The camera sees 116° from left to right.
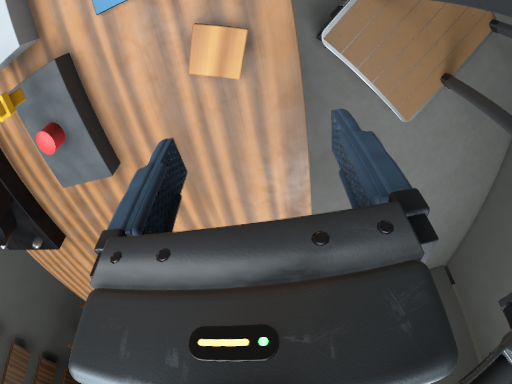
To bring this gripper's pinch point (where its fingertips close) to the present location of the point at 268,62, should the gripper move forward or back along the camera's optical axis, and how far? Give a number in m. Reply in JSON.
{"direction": "forward", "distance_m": 0.158}

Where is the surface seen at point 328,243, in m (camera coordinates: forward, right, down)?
(0.060, 0.018, 0.013)

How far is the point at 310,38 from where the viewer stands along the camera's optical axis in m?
0.877

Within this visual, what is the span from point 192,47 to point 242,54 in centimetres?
6.5

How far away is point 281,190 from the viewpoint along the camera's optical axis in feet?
1.516

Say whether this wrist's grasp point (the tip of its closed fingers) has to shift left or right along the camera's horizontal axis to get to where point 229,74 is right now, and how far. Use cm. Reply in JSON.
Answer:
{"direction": "left", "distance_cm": 3.4}

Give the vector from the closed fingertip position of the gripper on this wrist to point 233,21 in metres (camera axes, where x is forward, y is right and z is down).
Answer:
(0.119, -0.027, -0.187)

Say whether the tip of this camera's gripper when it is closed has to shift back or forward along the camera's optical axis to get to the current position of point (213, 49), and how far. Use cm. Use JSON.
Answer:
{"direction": "forward", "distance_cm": 13.2}

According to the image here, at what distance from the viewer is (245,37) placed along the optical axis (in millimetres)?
274

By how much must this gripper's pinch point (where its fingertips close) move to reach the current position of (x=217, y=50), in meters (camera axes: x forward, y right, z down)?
(0.134, -0.048, -0.150)

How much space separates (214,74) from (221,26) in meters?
0.066

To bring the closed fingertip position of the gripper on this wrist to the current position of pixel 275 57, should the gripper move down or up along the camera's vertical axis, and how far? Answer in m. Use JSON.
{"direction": "up", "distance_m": 0.149}

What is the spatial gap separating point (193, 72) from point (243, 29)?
3.43 inches

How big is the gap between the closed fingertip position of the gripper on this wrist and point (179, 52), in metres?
0.237

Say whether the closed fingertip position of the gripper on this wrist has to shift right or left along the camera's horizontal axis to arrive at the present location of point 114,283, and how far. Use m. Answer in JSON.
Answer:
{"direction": "left", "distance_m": 0.039}

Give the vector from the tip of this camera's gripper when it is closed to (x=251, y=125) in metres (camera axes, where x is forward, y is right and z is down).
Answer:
(0.223, -0.005, -0.070)

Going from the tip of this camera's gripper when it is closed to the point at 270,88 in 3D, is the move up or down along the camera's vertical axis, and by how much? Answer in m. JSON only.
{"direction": "up", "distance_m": 0.115}

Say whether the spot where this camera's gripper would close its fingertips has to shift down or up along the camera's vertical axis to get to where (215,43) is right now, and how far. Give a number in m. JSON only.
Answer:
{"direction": "up", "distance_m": 0.157}

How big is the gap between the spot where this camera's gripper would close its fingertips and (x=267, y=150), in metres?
0.257

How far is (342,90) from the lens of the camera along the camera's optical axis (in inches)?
40.42
